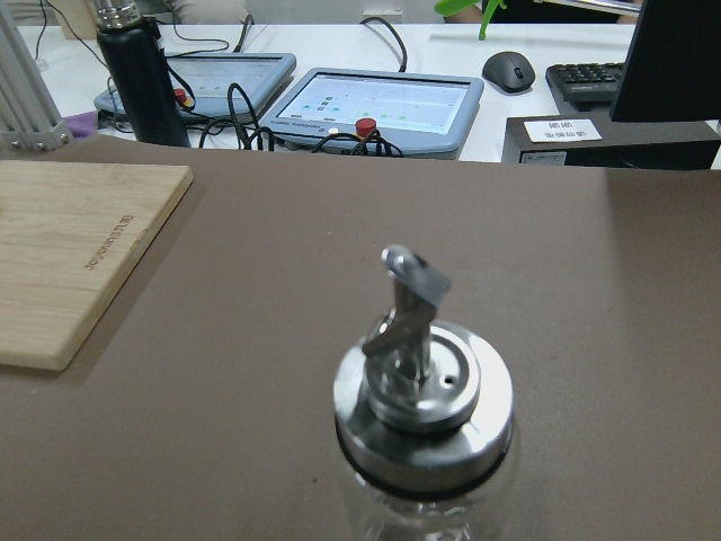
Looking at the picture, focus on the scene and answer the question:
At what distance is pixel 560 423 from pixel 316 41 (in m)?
0.89

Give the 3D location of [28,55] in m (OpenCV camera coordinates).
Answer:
(-0.364, -0.233, 0.566)

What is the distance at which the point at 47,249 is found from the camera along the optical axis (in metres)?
0.48

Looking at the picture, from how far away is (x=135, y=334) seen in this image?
1.372 ft

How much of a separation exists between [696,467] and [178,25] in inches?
48.64

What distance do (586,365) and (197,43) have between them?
1.01 metres

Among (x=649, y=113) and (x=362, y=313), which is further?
(x=649, y=113)

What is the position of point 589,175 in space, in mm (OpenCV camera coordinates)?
(213, -88, 488)

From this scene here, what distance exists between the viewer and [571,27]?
3.008 feet

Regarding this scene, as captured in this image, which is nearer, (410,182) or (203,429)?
(203,429)

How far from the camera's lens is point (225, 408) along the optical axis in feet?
1.19

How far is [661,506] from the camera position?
11.31 inches

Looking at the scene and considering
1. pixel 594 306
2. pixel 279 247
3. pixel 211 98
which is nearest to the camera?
pixel 594 306

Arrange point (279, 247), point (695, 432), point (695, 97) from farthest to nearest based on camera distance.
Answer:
1. point (695, 97)
2. point (279, 247)
3. point (695, 432)

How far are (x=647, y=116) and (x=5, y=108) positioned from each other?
0.70 metres

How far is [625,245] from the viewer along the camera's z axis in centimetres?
42.3

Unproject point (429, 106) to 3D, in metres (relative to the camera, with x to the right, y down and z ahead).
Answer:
(0.097, -0.232, 0.743)

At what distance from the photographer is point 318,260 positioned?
0.45 metres

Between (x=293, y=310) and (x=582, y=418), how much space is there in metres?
0.22

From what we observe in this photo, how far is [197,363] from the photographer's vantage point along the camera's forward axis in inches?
15.45

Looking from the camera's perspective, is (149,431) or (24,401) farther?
(24,401)

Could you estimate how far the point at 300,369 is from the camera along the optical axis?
14.90 inches

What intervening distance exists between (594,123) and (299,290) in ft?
1.31
